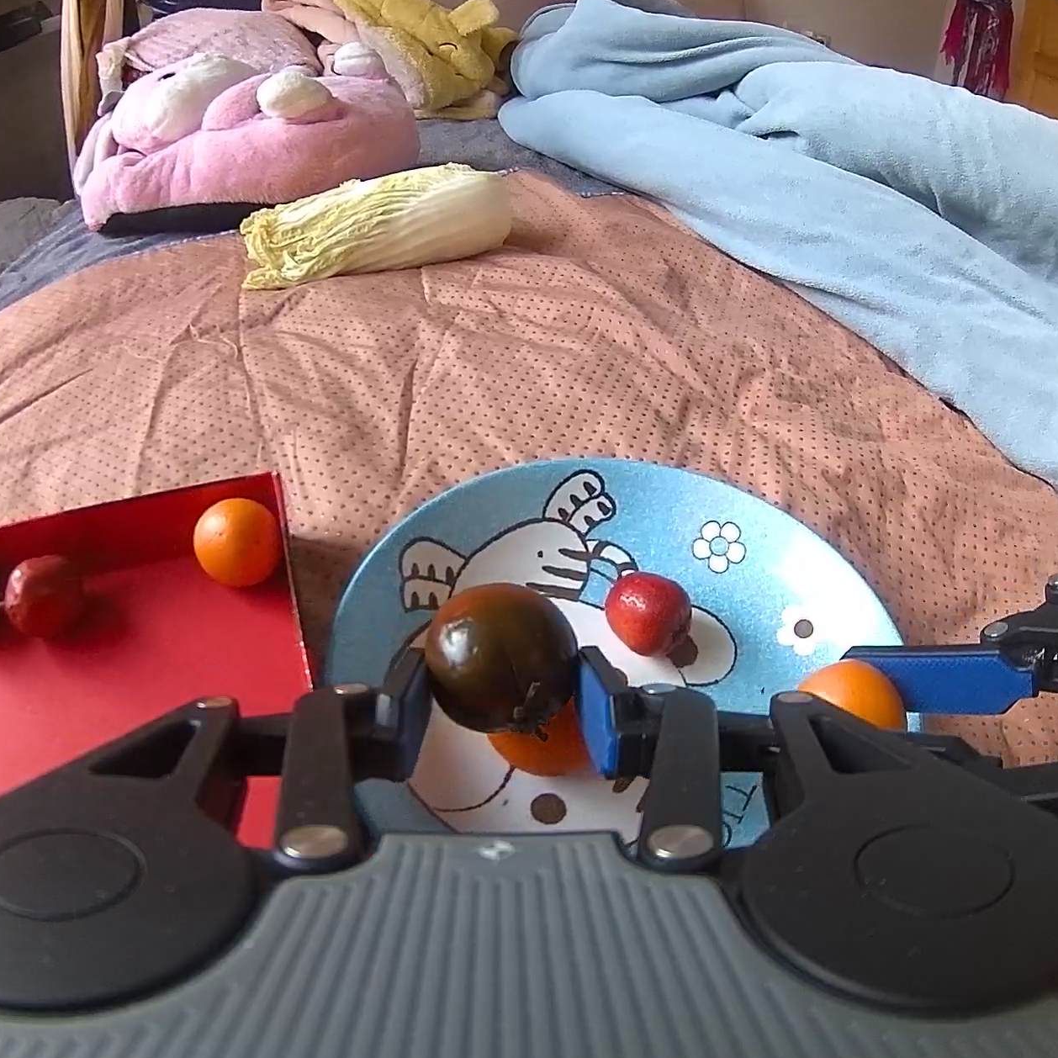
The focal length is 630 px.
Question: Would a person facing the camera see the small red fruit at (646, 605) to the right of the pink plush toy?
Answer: No.

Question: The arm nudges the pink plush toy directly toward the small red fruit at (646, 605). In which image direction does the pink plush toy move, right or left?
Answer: Right.

